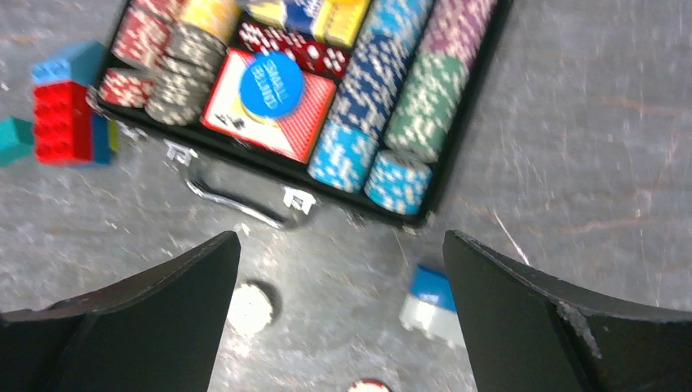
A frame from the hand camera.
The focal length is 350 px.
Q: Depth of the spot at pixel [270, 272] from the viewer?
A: 293 mm.
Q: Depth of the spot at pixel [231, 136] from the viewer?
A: 276 mm.
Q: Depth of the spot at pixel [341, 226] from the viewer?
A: 287 mm.
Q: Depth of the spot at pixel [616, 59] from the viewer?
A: 268 mm.
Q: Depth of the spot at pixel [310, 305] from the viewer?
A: 286 mm.
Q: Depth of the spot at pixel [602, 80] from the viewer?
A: 268 mm.
